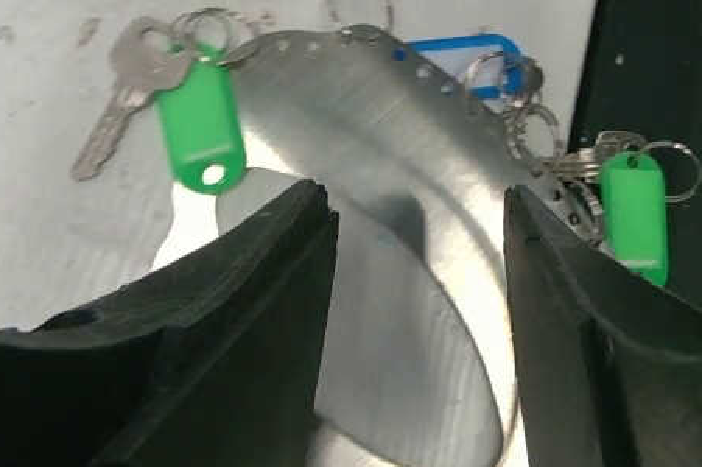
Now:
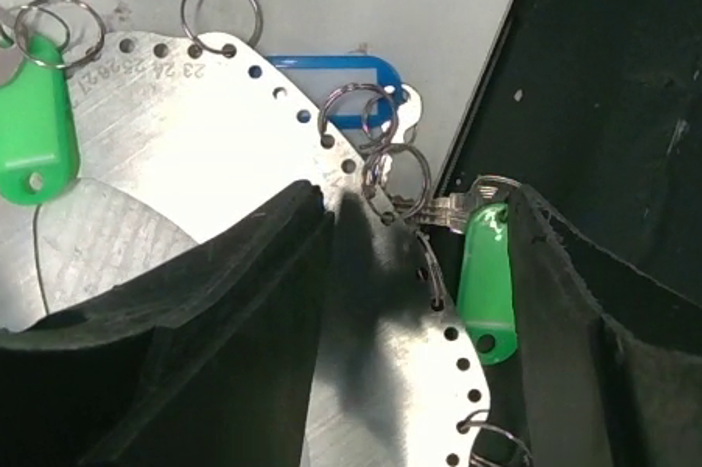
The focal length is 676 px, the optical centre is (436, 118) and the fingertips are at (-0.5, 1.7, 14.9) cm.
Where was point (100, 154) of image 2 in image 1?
[266, 143]
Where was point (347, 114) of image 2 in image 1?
[483, 85]
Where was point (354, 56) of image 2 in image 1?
[479, 36]
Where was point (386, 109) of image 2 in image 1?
[515, 79]
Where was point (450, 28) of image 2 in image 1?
[554, 7]
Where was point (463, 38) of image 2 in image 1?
[566, 14]
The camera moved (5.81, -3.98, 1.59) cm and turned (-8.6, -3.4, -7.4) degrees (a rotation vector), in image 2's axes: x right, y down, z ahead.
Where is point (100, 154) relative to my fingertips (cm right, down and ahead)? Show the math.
Same point in image 1: (266, 143)
Lens distortion: small
Without the rotation = (266, 143) rotated by (8.6, 3.4, 7.4) degrees = (312, 22)
Disparity in x = 312 - 100 = 212 px
Pixels from centre = 312 - 436 = -124 px
Depth = (focal length * move right - pixels from centre * move ahead) / disparity = (676 * 5.81 - (-124) * 1.59) / 212 = (3927.56 - (-197.16)) / 212 = 4124.72 / 212 = 19.5 cm
Right of the camera = (x - centre x) * depth / focal length = (100 - 436) * 19.5 / 676 = -9.7 cm
Down from the camera = (y - centre y) * depth / focal length = (154 - 118) * 19.5 / 676 = 1.0 cm
From the fingertips = (right, down, depth) - fingertips = (-9.7, 1.0, 19.5) - (-0.5, 1.7, 14.9) = (-9.2, -0.7, 4.6) cm
Between the fingers? no
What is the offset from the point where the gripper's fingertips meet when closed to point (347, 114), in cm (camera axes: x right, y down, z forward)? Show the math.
Same point in image 1: (483, 85)
Lens distortion: small
Without the rotation = (483, 85) rotated by (8.6, 3.4, 7.4) degrees = (535, -9)
Disparity in x = 535 - 347 = 188 px
Pixels from centre = 535 - 436 = 99 px
Depth = (focal length * move right - pixels from centre * move ahead) / disparity = (676 * 5.81 - 99 * 1.59) / 188 = (3927.56 - 157.41) / 188 = 3770.15 / 188 = 20.1 cm
Right of the camera = (x - centre x) * depth / focal length = (347 - 436) * 20.1 / 676 = -2.6 cm
Down from the camera = (y - centre y) * depth / focal length = (114 - 118) * 20.1 / 676 = -0.1 cm
From the fingertips = (right, down, depth) - fingertips = (-2.6, -0.1, 20.1) - (-0.5, 1.7, 14.9) = (-2.1, -1.8, 5.2) cm
Between the fingers? no
